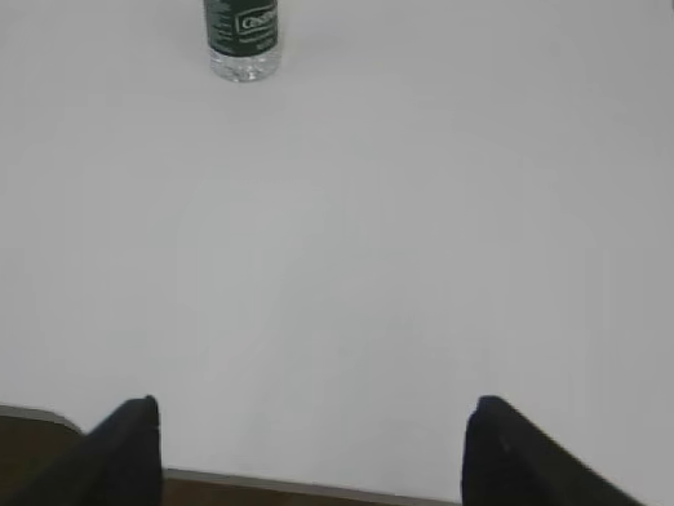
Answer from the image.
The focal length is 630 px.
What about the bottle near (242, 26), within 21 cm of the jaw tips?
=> no
